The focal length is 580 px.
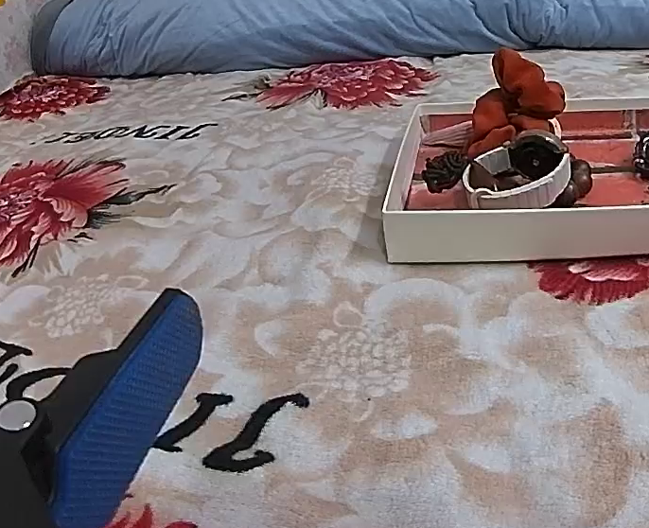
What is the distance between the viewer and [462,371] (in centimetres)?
26.6

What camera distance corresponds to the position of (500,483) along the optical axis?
206 millimetres

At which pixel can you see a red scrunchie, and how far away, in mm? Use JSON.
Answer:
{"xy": [519, 96], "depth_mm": 409}

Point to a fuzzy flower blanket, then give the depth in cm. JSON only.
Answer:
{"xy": [344, 474], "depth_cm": 22.4}

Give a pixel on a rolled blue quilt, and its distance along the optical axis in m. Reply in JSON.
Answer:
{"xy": [515, 6], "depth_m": 0.818}

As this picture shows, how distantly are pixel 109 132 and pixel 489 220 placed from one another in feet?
1.788

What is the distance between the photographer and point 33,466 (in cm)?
7.1

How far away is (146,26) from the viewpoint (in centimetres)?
97.0

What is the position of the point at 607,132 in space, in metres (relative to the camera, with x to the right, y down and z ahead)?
(0.266, -0.118, 0.495)

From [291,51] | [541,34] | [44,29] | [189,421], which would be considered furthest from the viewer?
[44,29]

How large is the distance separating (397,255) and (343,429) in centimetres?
13.6

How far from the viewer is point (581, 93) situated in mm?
605

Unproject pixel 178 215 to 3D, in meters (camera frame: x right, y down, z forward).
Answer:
(-0.116, -0.034, 0.454)

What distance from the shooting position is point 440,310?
1.014ft

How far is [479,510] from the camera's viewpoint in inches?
7.74

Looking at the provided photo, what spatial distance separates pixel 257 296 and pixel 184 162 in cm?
26.8

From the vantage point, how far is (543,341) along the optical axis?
0.900 feet

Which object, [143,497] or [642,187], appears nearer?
[143,497]

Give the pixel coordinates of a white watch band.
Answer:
(519, 178)

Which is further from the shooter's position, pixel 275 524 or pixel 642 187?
pixel 642 187

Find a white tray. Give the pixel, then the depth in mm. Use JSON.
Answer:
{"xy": [623, 233], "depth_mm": 309}

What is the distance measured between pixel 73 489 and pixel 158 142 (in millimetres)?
610
